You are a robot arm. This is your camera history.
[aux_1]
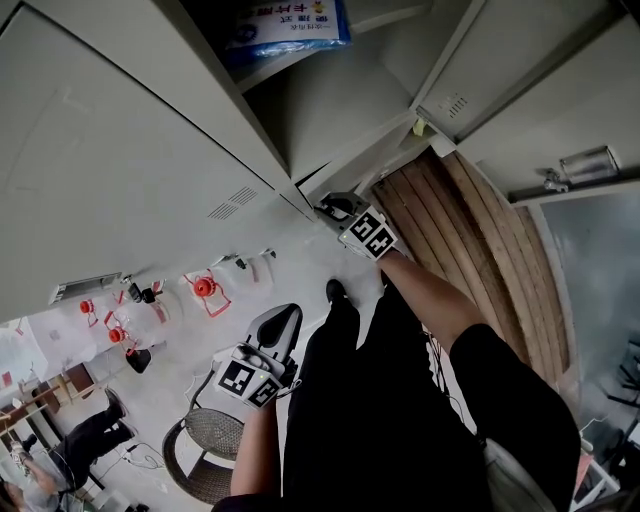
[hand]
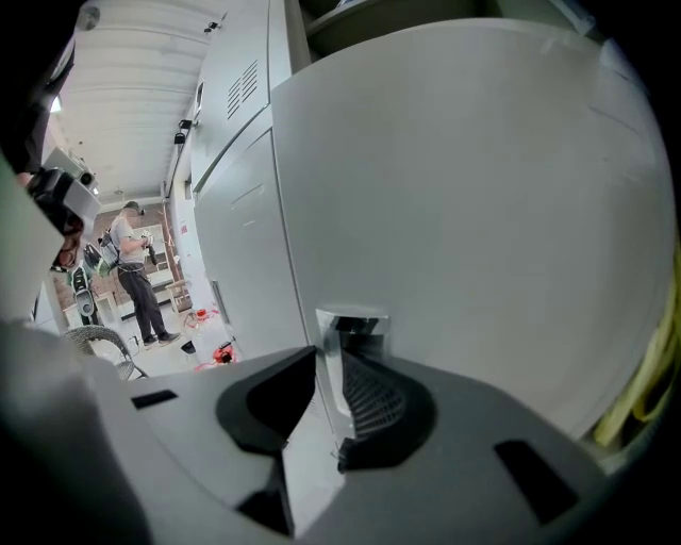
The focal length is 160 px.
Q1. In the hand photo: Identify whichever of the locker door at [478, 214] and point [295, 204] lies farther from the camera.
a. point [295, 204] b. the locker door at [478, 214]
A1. a. point [295, 204]

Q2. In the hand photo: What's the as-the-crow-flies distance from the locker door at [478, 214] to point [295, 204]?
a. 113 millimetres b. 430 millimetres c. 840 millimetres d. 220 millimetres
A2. a. 113 millimetres

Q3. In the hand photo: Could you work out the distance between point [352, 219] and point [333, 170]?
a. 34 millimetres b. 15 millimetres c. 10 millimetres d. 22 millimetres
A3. a. 34 millimetres

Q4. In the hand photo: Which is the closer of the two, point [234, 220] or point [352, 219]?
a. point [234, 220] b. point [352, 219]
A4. b. point [352, 219]

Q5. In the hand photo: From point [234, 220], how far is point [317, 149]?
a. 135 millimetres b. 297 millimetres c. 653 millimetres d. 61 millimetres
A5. a. 135 millimetres

